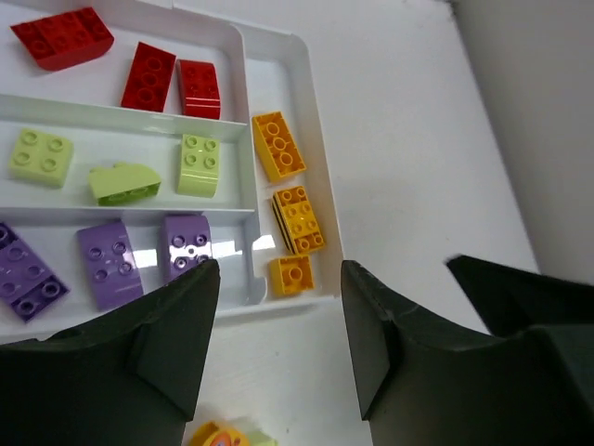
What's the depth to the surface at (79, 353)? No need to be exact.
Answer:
About 2 in
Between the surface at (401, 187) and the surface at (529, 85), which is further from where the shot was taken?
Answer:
The surface at (529, 85)
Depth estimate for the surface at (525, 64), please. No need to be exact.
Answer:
About 22 in
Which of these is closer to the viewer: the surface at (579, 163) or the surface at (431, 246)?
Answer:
The surface at (431, 246)
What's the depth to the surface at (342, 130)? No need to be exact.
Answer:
About 17 in
